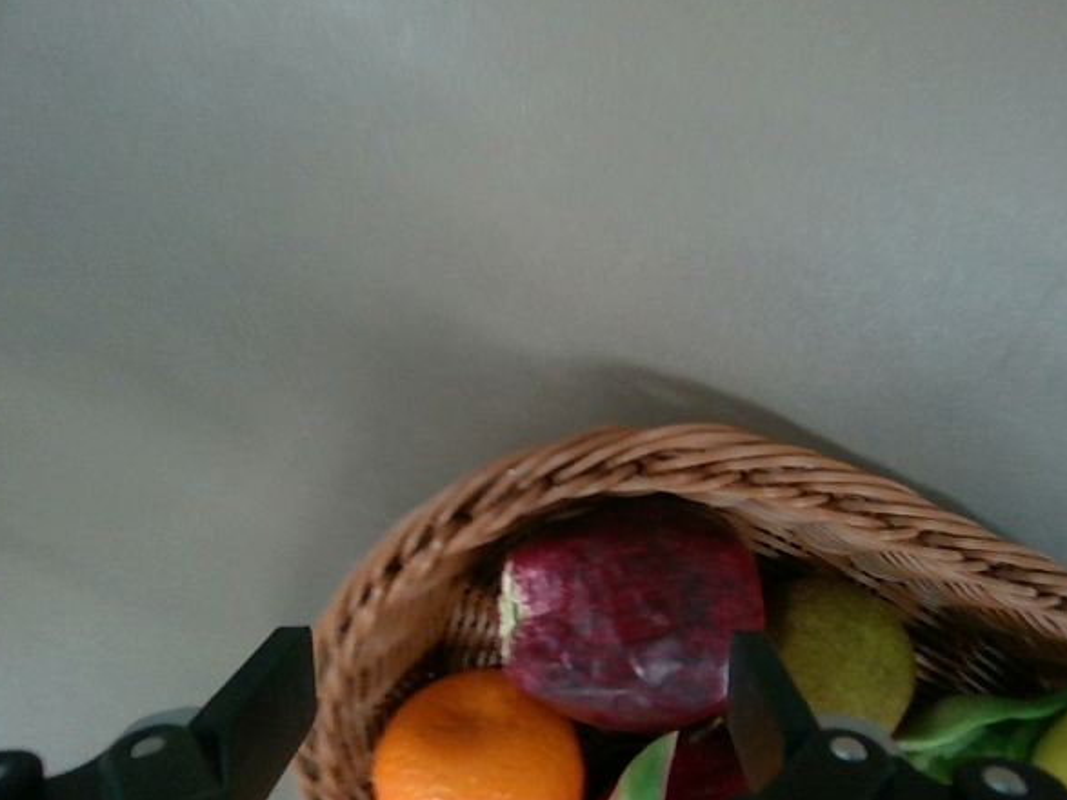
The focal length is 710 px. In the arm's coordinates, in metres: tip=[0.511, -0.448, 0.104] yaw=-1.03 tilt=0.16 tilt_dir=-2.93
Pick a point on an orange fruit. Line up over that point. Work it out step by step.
Orange fruit: pixel (473, 759)
Where the gripper would land: (534, 599)
Offset right in the image ≈ -0.022 m
Offset up in the image ≈ -0.062 m
Image right, in the arm's axes = (cos(yaw), sin(yaw)) = (cos(-1.03), sin(-1.03)) = (0.515, -0.857)
Image up, in the arm's axes = (-sin(yaw), cos(yaw)) = (0.857, 0.515)
Move = offset right · image right + offset up · image up = -0.022 · (0.515, -0.857) + (-0.062) · (0.857, 0.515) = (-0.064, -0.013) m
New position = tip + move = (0.511, -0.448) + (-0.064, -0.013) = (0.447, -0.461) m
Distance to move = √((-0.064)² + (-0.013)²) = 0.065 m
Lined up to begin with (within 0.02 m)? 0.065 ≥ 0.02, so no
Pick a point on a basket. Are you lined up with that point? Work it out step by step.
Basket: pixel (1002, 622)
Where the gripper would land: (534, 599)
Offset right in the image ≈ 0.156 m
Offset up in the image ≈ -0.034 m
Image right, in the arm's axes = (cos(yaw), sin(yaw)) = (cos(-1.03), sin(-1.03)) = (0.515, -0.857)
Image up, in the arm's axes = (-sin(yaw), cos(yaw)) = (0.857, 0.515)
Move = offset right · image right + offset up · image up = 0.156 · (0.515, -0.857) + (-0.034) · (0.857, 0.515) = (0.051, -0.151) m
New position = tip + move = (0.511, -0.448) + (0.051, -0.151) = (0.562, -0.599) m
Distance to move = √(0.051² + (-0.151)²) = 0.159 m
Lined up (within 0.02 m)? 0.159 ≥ 0.02, so no
